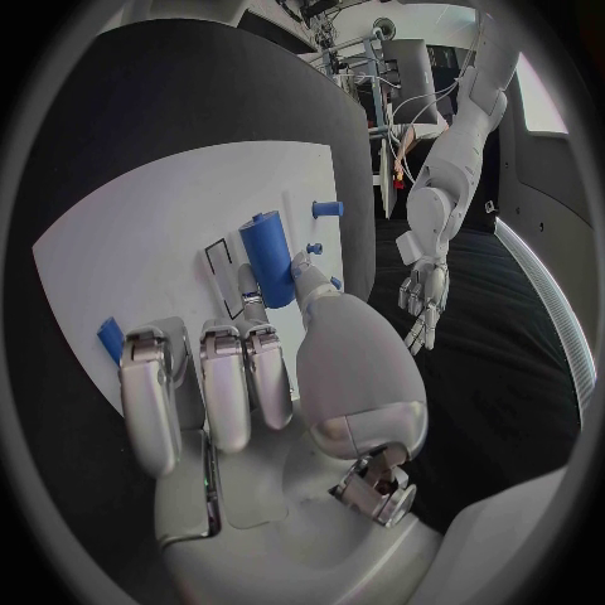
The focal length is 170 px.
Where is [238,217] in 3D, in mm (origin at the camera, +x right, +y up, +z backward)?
(-55, 63, -145)

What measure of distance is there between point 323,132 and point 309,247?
0.186 meters

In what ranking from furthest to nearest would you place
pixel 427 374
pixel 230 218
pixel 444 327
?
pixel 444 327 → pixel 427 374 → pixel 230 218

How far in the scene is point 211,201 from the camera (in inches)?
4.77

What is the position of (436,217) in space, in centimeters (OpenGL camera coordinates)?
(23.1, 11.3, -21.4)

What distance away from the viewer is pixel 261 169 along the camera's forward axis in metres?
0.156

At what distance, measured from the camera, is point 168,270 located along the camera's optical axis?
102mm

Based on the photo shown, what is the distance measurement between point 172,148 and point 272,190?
0.359 ft

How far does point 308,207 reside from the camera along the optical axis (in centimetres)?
22.8

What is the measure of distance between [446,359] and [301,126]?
1.054 m

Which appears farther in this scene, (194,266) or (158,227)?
(194,266)

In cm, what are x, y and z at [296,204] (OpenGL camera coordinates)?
(-0.1, 10.1, -20.8)

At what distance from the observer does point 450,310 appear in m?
0.896

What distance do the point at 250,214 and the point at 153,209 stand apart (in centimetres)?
8.9

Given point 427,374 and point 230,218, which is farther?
point 427,374

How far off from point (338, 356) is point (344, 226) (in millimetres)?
350

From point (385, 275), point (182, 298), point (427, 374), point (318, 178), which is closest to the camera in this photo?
point (182, 298)

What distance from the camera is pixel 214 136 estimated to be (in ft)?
0.368

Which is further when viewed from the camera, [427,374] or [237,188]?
[427,374]

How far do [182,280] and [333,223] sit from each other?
268 mm

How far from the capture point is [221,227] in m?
0.132

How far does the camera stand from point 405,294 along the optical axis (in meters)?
0.335

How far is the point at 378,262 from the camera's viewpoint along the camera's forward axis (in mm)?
1599
